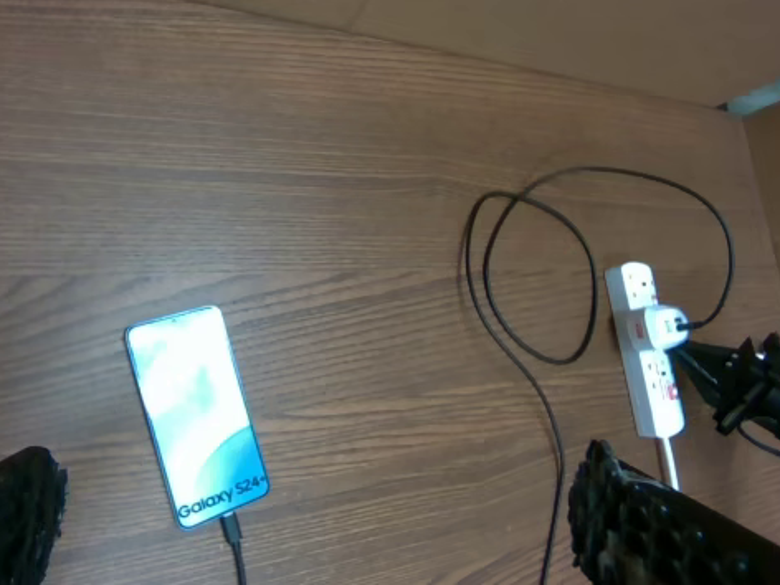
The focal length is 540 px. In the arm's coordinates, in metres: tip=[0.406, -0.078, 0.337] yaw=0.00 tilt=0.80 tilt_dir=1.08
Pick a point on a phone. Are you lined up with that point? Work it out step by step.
Phone: pixel (184, 364)
Where the gripper would land if it went straight down: (121, 427)
Error right in the image ~ 0.041 m
Error up in the image ~ 0.048 m
Image right, in the arm's axes = (cos(yaw), sin(yaw)) = (cos(0.00), sin(0.00)) = (1.000, 0.000)
Image up, in the arm's axes = (-sin(yaw), cos(yaw)) = (0.000, 1.000)
Move = error right * image right + error up * image up = 0.041 * (1.000, 0.000) + 0.048 * (0.000, 1.000) = (0.041, 0.048) m
Goal = tip + move = (0.406, -0.078) + (0.041, 0.048) = (0.447, -0.030) m
Distance to move = sqrt(0.041**2 + 0.048**2) = 0.063 m
Lined up (within 0.02 m)? 0.063 >= 0.02, so no
